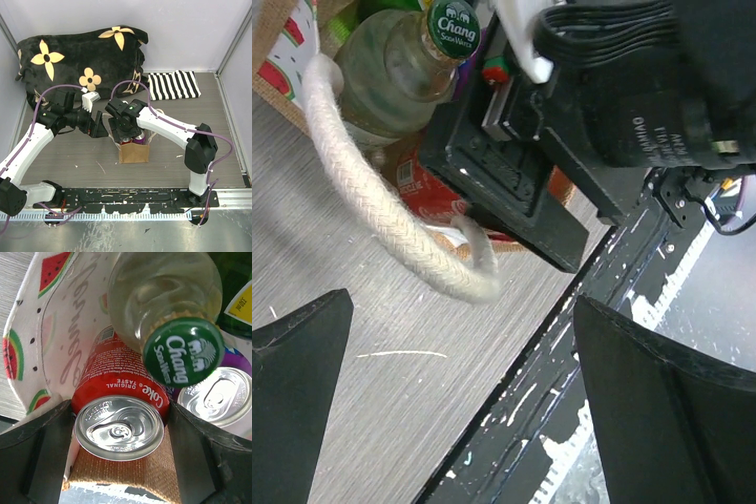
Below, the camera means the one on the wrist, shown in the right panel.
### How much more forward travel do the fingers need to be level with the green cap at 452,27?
Estimated 10.5 cm.

